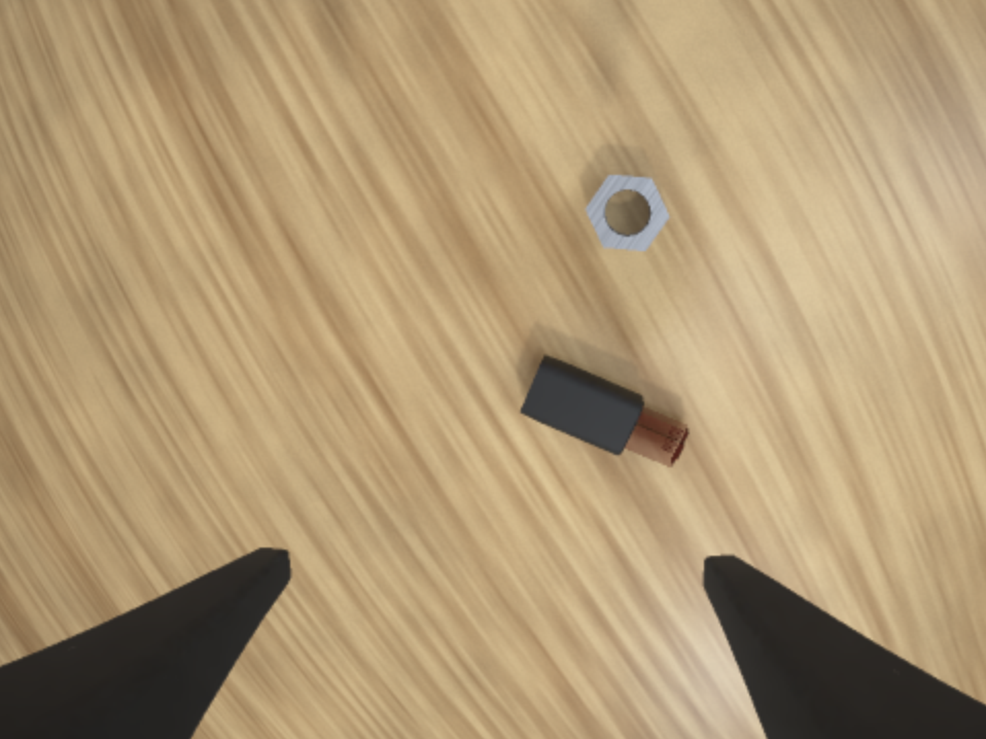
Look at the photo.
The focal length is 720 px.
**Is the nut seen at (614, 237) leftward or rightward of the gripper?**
right

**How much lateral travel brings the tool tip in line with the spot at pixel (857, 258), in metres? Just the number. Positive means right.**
0.10

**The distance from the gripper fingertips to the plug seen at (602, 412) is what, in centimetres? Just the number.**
9

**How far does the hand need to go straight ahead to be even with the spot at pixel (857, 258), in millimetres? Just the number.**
88

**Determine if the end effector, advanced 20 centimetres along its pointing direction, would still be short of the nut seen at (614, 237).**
No.

